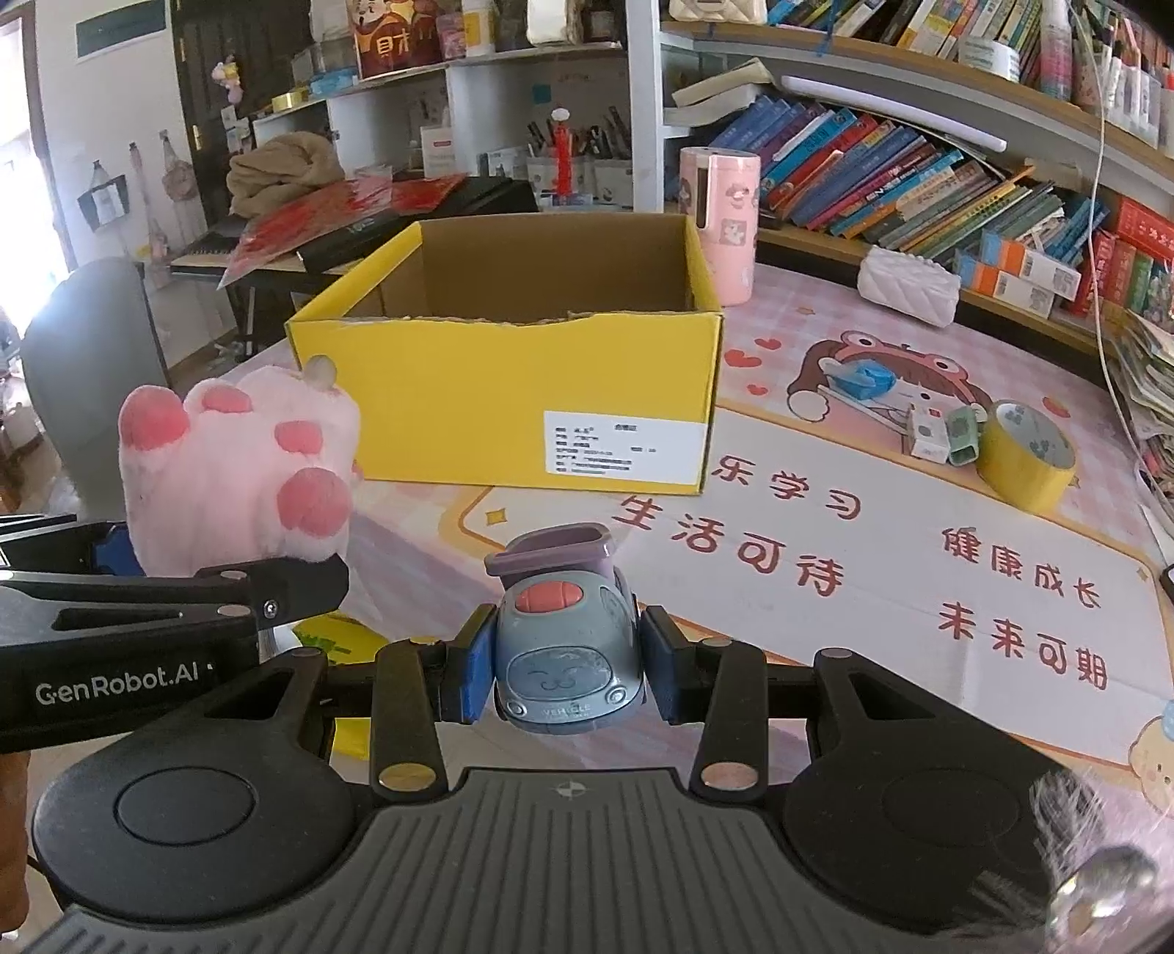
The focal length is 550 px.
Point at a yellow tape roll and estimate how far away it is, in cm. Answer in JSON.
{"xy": [1025, 455], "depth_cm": 27.8}
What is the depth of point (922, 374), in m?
0.430
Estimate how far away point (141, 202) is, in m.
1.631
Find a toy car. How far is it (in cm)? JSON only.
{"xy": [569, 671], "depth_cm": 11.4}
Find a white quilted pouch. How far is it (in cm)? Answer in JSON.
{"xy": [915, 286], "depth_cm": 48.9}
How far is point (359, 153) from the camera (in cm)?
106.3
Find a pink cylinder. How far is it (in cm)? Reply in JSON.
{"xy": [719, 180], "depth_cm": 44.6}
